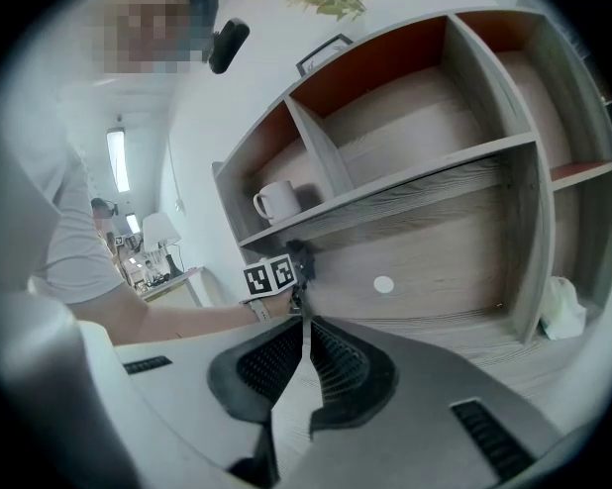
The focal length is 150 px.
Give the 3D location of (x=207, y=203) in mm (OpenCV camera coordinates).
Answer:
(-544, -226, 725)

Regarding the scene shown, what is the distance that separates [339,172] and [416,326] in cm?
41.7

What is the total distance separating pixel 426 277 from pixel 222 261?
94.1 cm

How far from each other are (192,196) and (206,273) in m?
0.612

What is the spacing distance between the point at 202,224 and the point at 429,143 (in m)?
1.102

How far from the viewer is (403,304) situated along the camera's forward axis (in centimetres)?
32.3

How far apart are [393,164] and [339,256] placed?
0.252 m

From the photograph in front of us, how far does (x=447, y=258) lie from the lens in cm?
24.1

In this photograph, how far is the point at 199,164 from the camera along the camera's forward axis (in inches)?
26.43

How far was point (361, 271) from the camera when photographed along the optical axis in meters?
0.365

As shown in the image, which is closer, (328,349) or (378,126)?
(328,349)

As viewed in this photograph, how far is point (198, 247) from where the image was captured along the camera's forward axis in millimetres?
1024

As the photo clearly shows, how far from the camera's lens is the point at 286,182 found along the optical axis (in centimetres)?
32.9

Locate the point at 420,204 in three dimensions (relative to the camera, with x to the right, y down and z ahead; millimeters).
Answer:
(219, -77, 238)

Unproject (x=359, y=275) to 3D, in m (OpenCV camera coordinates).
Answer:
(0.141, 0.082, 0.371)

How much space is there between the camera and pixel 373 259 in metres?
0.337

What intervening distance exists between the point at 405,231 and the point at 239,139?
1.979 ft

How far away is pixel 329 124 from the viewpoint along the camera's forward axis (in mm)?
288

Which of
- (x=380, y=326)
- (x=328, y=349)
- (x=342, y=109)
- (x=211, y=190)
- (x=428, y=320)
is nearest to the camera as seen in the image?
(x=328, y=349)

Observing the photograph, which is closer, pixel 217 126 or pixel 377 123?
pixel 377 123

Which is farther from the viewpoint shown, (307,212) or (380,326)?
(380,326)

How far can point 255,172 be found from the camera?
17.86 inches

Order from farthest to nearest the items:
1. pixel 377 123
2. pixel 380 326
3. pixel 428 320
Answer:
1. pixel 380 326
2. pixel 428 320
3. pixel 377 123
